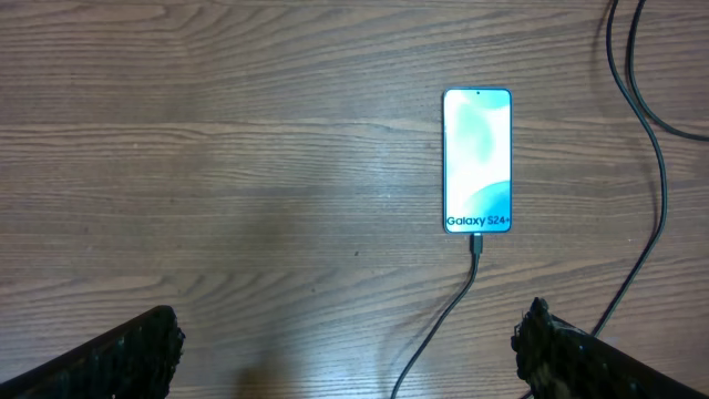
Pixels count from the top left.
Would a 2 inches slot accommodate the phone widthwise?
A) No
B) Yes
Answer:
A
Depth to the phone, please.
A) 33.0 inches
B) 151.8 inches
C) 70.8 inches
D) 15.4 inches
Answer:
D
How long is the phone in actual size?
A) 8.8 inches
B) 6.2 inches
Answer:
B
